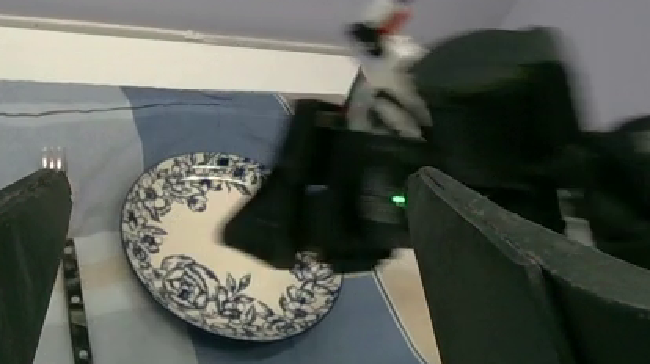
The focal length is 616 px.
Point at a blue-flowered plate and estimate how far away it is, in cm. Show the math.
Pixel: (196, 261)
Endpoints: (161, 162), (281, 339)
Span in pixels = sqrt((281 - 161)**2 + (339 - 162)**2) = 214 px
Actual span ~ 20.6 cm
Depth = focal length * actual span / span in pixels = 616 * 20.6 / 214 = 59.3 cm
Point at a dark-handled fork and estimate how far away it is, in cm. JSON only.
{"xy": [77, 304], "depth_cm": 48.0}
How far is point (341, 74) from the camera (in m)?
0.900
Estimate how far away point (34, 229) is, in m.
0.128
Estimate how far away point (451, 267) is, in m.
0.119
